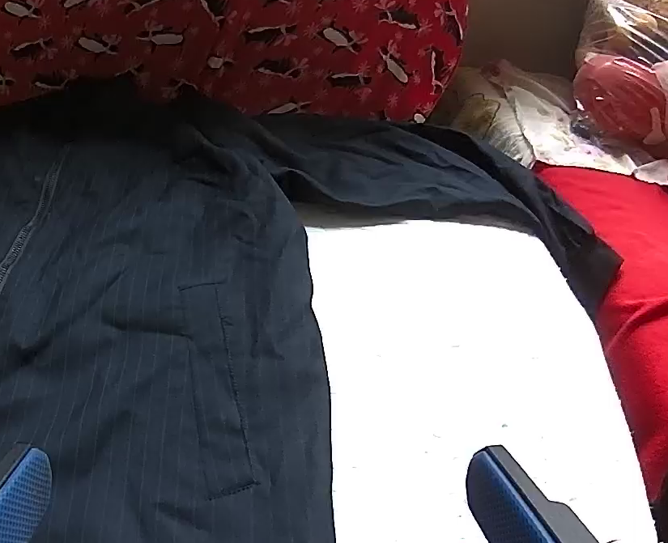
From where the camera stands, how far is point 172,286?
0.343 metres

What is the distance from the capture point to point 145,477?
0.244m

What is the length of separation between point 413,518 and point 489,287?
0.231m

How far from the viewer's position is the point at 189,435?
26.7 centimetres

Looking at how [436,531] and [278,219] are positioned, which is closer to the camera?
[436,531]

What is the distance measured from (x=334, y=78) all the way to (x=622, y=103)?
1.724ft

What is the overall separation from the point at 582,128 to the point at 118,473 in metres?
0.875

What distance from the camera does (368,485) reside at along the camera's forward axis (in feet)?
0.892

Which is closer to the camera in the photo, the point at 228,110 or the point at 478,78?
the point at 228,110

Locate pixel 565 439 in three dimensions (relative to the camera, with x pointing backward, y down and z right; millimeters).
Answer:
(-325, 119, 175)

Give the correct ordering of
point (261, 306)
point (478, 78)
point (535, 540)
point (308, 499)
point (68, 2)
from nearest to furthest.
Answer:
point (535, 540)
point (308, 499)
point (261, 306)
point (68, 2)
point (478, 78)

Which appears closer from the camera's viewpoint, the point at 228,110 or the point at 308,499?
the point at 308,499

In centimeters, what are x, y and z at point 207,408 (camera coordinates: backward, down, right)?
(-28.2, 8.2, -7.4)

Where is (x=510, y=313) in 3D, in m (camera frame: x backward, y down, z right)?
(-0.411, 0.034, 0.154)

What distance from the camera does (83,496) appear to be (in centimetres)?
22.6

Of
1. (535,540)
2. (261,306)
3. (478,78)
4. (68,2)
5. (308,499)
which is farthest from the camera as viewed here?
(478,78)

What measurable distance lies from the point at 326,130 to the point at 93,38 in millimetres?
332

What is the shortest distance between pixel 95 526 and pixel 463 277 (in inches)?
13.77

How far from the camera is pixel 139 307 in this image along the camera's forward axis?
1.065 ft

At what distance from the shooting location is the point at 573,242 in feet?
1.848

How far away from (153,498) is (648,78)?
3.078ft

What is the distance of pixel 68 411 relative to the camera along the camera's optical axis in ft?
0.854

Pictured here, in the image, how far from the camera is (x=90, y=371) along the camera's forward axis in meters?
0.283
